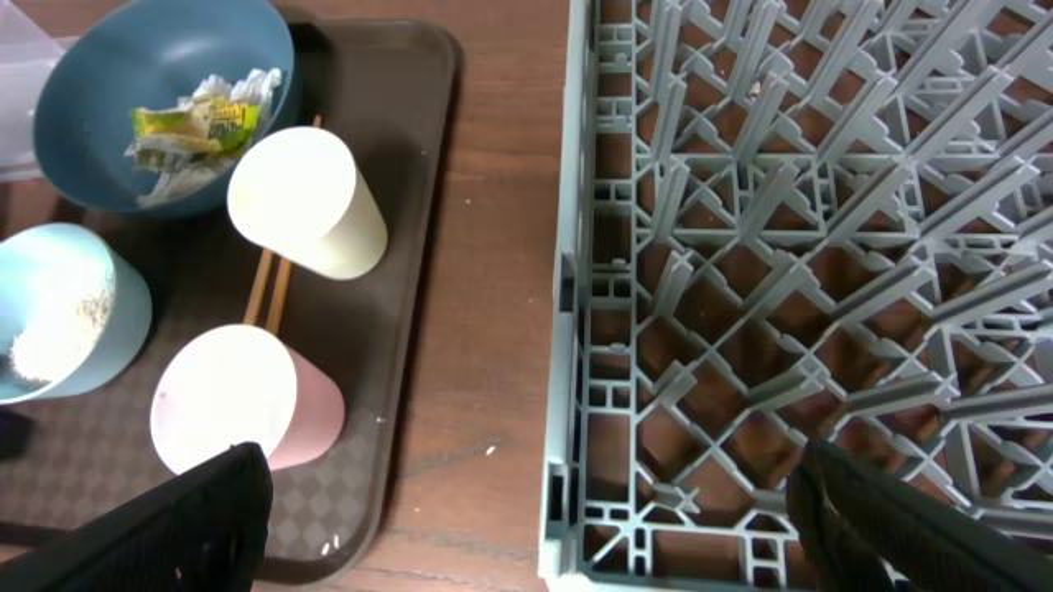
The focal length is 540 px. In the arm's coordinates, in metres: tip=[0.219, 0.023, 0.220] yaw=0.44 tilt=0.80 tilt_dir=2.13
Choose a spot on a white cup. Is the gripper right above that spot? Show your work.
White cup: at (301, 204)
Going straight down, the gripper lands at: (563, 492)
Error right in the image ~ -0.142 m
Error up in the image ~ 0.149 m
Image right, in the arm's axes = (cos(yaw), sin(yaw)) = (cos(0.44), sin(0.44)) = (0.905, 0.426)
Image up, in the arm's axes = (-sin(yaw), cos(yaw)) = (-0.426, 0.905)
Move = error right * image right + error up * image up = -0.142 * (0.905, 0.426) + 0.149 * (-0.426, 0.905) = (-0.192, 0.074) m
New position = tip + move = (0.219, 0.023) + (-0.192, 0.074) = (0.027, 0.097) m
Length of the move = sqrt((-0.192)**2 + 0.074**2) = 0.206 m
Lined up (within 0.02 m)? 0.206 >= 0.02, so no
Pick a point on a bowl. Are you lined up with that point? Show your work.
Bowl: at (63, 272)
Going straight down, the gripper lands at: (563, 492)
Error right in the image ~ -0.350 m
Error up in the image ~ 0.142 m
Image right, in the arm's axes = (cos(yaw), sin(yaw)) = (cos(0.44), sin(0.44)) = (0.905, 0.426)
Image up, in the arm's axes = (-sin(yaw), cos(yaw)) = (-0.426, 0.905)
Move = error right * image right + error up * image up = -0.350 * (0.905, 0.426) + 0.142 * (-0.426, 0.905) = (-0.377, -0.021) m
New position = tip + move = (0.219, 0.023) + (-0.377, -0.021) = (-0.158, 0.002) m
Length of the move = sqrt((-0.377)**2 + (-0.021)**2) = 0.378 m
Lined up (within 0.02 m)? 0.378 >= 0.02, so no
